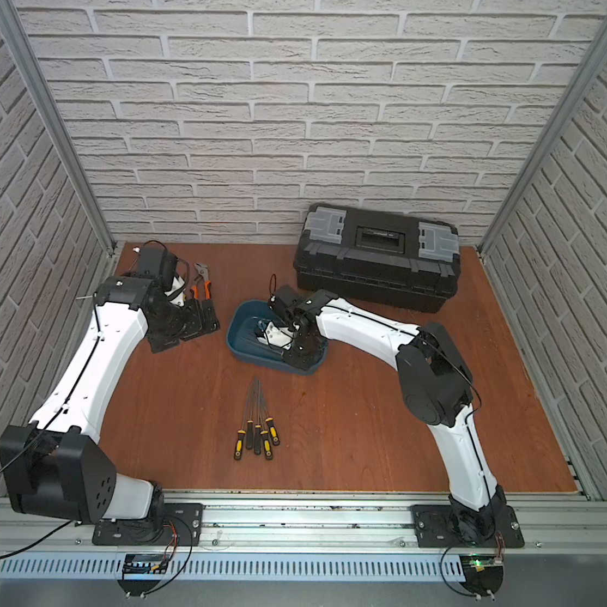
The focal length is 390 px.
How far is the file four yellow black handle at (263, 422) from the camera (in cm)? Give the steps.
True size ≈ 16.2 cm
Opposite edges: (257, 386), (269, 459)
Size in pixels = √((269 - 257)² + (459 - 386)²) = 74 px
Distance from the camera = focal length × true size / size in pixels = 390 × 16.2 / 74 = 85.4 cm
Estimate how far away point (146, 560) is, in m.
0.728
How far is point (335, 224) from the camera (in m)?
1.037
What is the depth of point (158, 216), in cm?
118.9
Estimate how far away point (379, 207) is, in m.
1.162
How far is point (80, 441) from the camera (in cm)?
40.7
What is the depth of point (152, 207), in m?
1.167
